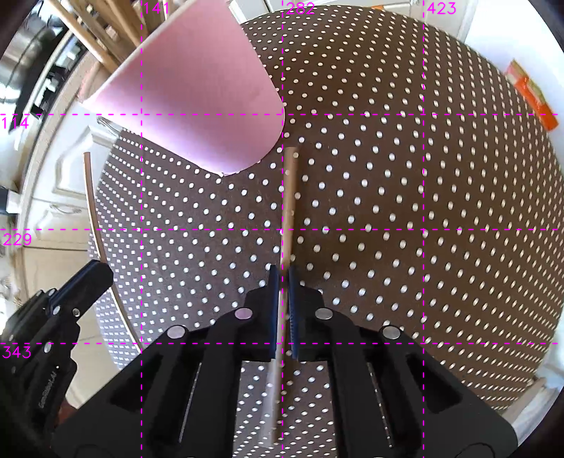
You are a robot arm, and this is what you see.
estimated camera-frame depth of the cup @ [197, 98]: 80mm
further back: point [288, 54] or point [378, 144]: point [288, 54]
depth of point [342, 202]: 129mm
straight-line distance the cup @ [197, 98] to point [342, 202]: 98mm
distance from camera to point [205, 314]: 146mm
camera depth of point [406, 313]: 110mm
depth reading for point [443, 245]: 108mm
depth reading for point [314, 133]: 138mm
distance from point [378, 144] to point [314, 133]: 44mm
